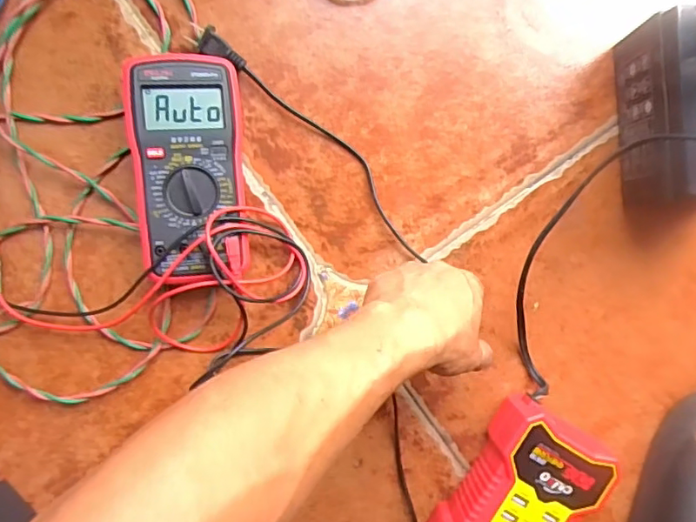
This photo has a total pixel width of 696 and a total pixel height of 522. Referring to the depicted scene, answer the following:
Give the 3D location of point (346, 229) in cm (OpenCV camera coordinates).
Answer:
(-0.1, -2.9, 50.2)

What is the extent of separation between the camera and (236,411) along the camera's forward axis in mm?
237

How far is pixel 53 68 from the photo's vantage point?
0.494 metres

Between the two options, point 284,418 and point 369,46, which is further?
point 369,46

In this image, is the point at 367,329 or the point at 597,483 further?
the point at 597,483

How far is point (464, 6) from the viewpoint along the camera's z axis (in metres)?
0.491

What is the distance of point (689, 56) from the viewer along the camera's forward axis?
398mm

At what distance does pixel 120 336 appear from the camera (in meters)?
0.502

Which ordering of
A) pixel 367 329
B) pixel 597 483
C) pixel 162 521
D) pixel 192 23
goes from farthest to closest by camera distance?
1. pixel 192 23
2. pixel 597 483
3. pixel 367 329
4. pixel 162 521

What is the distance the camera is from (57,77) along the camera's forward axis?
493 millimetres

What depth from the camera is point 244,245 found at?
476 mm

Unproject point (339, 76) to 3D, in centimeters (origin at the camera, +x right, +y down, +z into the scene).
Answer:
(-0.7, -16.4, 49.6)

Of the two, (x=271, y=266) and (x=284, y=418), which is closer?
(x=284, y=418)

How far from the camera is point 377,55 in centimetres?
49.4

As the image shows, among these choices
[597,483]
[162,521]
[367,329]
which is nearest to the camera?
[162,521]

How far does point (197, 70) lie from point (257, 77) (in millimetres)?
55

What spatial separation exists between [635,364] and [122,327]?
0.471 m

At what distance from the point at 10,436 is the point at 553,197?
531mm

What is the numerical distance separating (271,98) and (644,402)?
442mm

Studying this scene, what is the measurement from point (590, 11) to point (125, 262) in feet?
1.564

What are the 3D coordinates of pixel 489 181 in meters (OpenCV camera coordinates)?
(0.128, -0.072, 0.497)

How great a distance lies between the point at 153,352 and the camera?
49.7 cm

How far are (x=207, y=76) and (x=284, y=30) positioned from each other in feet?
0.288
